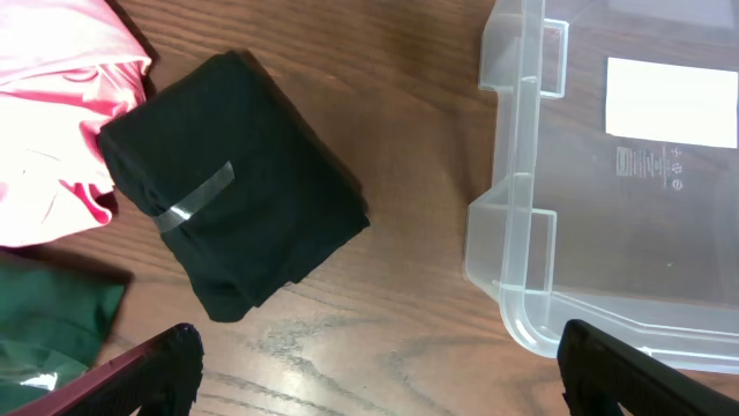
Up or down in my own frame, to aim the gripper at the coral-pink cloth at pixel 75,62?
Go up.
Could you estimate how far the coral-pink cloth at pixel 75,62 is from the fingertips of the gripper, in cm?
31.4 cm, roughly.
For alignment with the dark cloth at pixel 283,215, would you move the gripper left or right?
Easy: left.
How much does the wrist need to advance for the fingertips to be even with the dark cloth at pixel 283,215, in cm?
Roughly 16.9 cm.
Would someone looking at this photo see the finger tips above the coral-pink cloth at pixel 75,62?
No.
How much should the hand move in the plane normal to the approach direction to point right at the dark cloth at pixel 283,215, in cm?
Move 6.3 cm left and 5.1 cm down.
